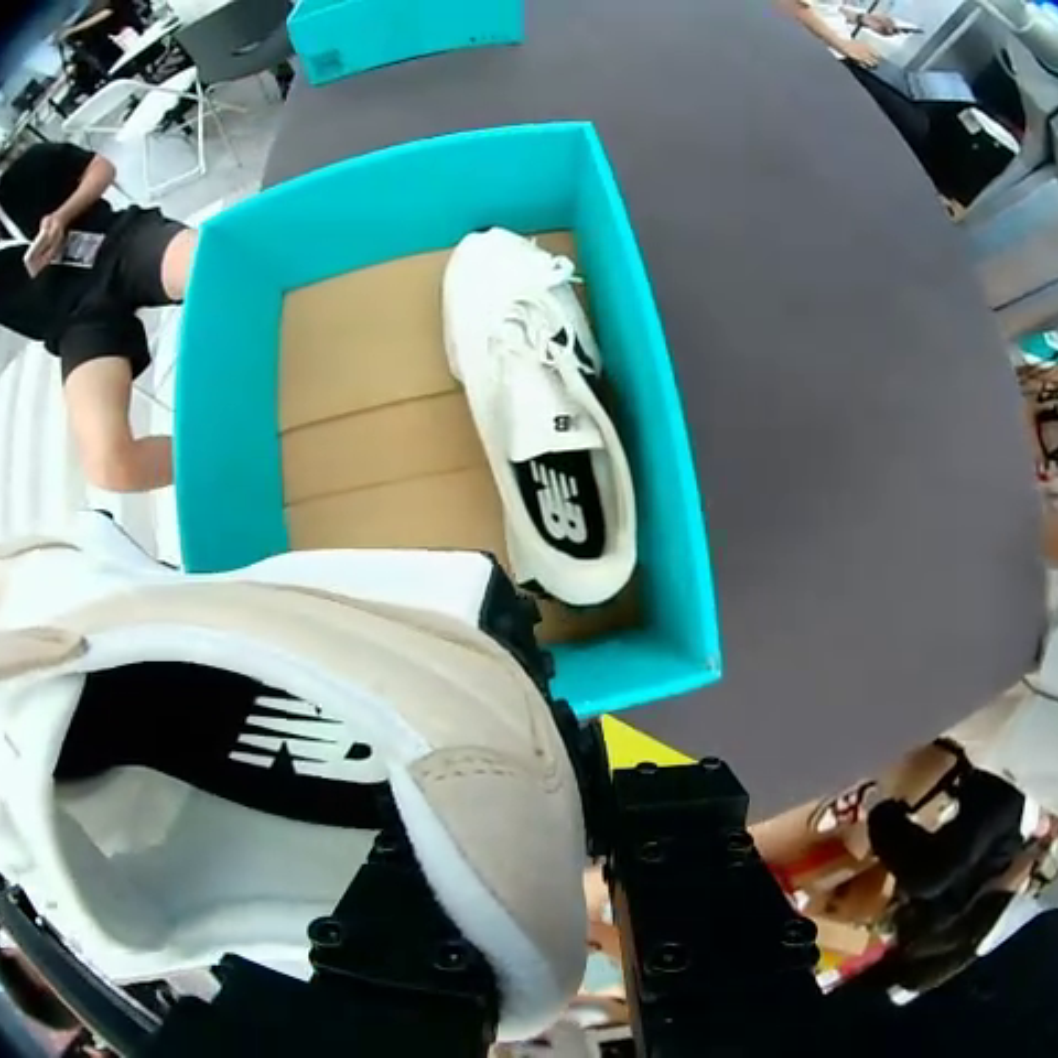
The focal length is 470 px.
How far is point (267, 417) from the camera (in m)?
0.322
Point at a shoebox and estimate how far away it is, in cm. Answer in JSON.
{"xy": [327, 435], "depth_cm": 34.5}
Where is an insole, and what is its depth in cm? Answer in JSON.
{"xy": [556, 483], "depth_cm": 31.7}
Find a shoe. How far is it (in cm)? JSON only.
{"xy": [521, 351], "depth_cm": 27.2}
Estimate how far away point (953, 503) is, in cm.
39.8
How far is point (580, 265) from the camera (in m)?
0.355
